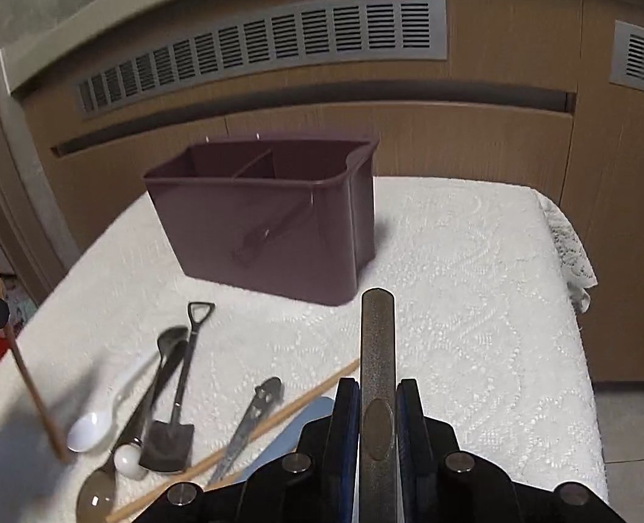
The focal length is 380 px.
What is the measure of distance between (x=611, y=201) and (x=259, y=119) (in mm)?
474

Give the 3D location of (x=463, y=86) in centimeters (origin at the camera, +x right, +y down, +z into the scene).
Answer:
(15.2, -20.2, 37.3)

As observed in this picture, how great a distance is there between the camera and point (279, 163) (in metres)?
0.312

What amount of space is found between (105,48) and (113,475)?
1.867 feet

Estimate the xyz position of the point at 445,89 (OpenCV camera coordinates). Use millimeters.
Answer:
(134, -200, 382)

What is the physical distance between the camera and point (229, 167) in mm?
338

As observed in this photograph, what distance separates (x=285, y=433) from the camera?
206mm

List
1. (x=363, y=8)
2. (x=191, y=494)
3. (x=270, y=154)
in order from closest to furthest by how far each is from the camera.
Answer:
(x=191, y=494) < (x=270, y=154) < (x=363, y=8)

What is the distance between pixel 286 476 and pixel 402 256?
0.269m

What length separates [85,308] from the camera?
1.120ft

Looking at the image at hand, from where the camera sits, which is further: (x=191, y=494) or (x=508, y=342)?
(x=508, y=342)

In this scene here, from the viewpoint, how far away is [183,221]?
0.299 meters

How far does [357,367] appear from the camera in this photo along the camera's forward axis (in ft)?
0.773

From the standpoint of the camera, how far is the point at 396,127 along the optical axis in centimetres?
42.2

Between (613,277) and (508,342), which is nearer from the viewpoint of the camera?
(508,342)

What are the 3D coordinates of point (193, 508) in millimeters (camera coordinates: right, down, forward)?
(-28, 48, 60)

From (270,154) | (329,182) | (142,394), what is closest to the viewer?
(329,182)

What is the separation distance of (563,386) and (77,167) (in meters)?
0.806

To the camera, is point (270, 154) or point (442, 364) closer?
point (442, 364)

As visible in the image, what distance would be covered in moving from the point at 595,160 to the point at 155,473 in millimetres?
532

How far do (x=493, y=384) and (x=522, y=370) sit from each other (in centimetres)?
2.4

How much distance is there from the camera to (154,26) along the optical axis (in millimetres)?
411

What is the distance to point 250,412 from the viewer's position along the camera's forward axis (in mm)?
214
